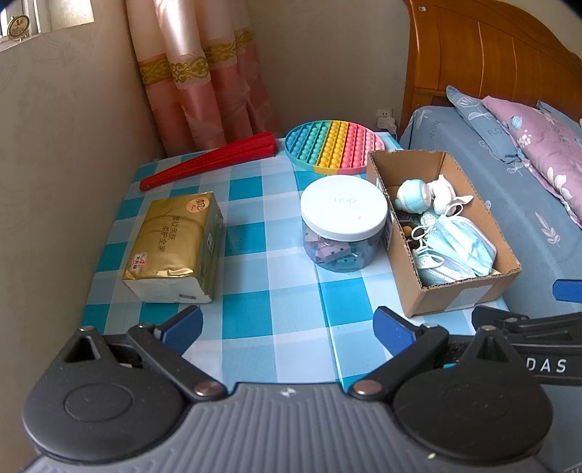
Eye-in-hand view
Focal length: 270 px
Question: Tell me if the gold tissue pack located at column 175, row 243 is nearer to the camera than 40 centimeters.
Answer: Yes

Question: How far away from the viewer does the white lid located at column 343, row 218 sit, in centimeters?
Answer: About 28.0 centimeters.

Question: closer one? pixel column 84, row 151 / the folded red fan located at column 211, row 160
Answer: Looks like pixel column 84, row 151.

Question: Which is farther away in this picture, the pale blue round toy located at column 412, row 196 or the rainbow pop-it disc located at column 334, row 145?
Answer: Looks like the rainbow pop-it disc.

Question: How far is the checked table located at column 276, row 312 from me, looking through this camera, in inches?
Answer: Looks like 11.5 inches.

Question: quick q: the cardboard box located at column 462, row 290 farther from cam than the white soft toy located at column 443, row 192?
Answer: No

